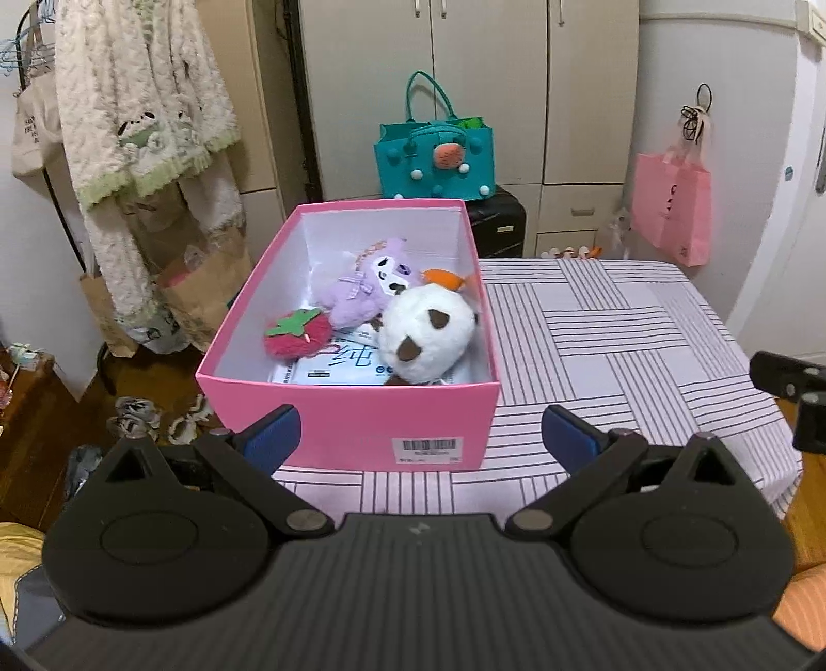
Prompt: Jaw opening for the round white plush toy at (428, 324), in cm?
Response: 8.2

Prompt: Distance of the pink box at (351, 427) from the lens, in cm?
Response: 24.9

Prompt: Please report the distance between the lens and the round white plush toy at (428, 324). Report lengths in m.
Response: 0.299

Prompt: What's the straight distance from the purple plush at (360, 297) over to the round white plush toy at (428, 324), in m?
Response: 0.093

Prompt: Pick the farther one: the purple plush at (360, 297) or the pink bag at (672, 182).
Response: pink bag

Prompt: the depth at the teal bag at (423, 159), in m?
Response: 0.891

